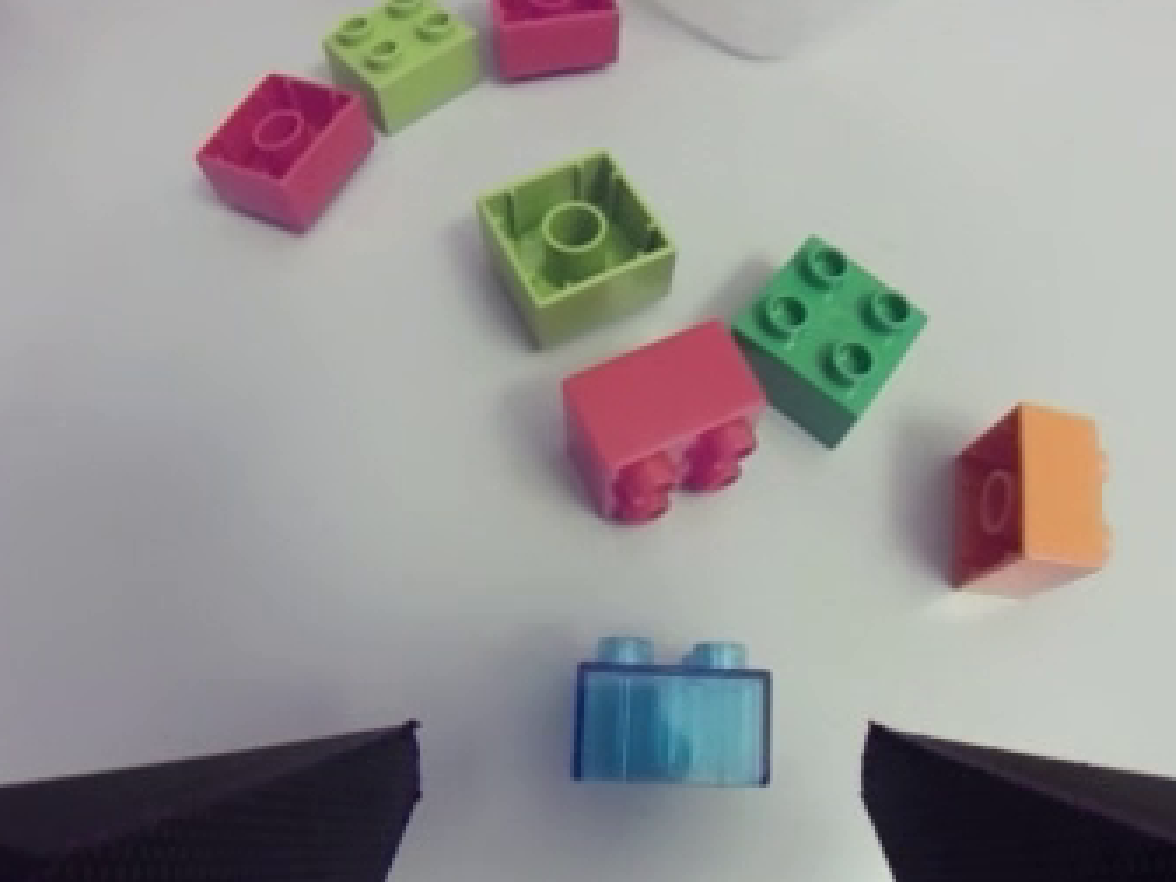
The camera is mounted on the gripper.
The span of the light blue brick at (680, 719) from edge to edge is 0.8 inches.
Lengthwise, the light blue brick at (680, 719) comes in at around 1.2 inches.
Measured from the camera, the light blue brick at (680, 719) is 4.9 inches away.
